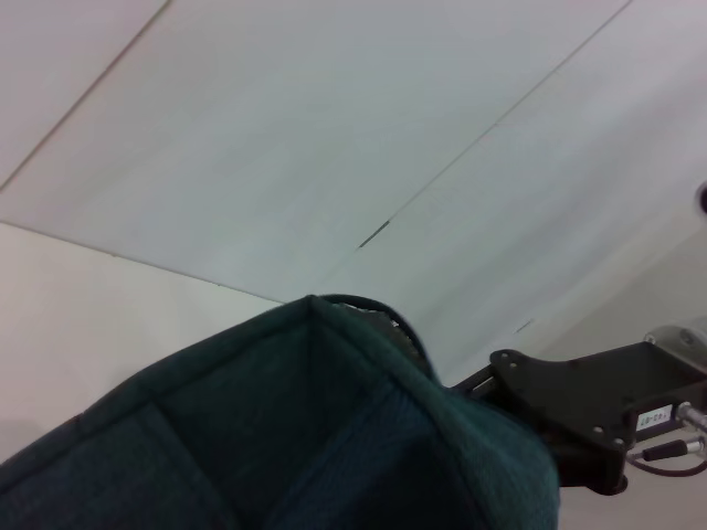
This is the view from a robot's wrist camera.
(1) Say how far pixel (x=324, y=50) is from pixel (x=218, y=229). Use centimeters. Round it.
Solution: approximately 17 cm
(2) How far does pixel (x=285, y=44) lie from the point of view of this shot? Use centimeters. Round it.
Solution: approximately 45 cm
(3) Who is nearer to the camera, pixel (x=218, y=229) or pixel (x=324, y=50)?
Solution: pixel (x=324, y=50)
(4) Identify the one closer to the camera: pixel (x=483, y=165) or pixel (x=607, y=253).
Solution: pixel (x=483, y=165)
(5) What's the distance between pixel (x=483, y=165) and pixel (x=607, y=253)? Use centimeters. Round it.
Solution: approximately 62 cm
